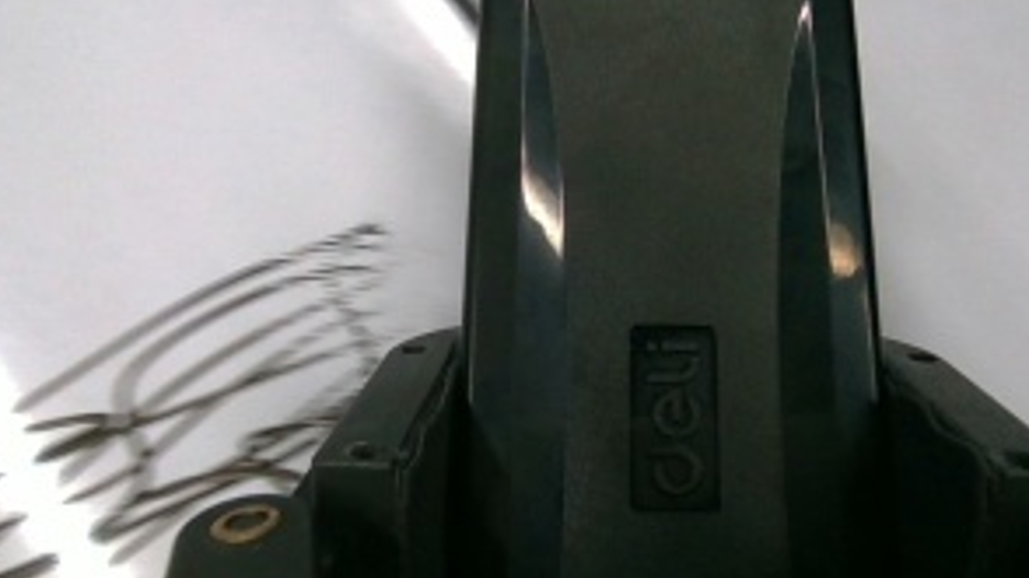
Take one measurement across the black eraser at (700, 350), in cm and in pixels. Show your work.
Actual span ≈ 4.2 cm
Edges: (467, 350), (873, 350)
Span in pixels = 873 - 467 = 406 px
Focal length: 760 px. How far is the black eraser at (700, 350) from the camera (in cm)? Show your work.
Depth = focal length × actual span / span in pixels = 760 × 4.2 / 406 = 7.9 cm
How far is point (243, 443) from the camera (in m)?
0.109
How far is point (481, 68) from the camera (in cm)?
8.5
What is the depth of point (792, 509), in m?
0.074
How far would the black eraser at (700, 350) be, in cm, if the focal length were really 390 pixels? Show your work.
Depth = focal length × actual span / span in pixels = 390 × 4.2 / 406 = 4.0 cm
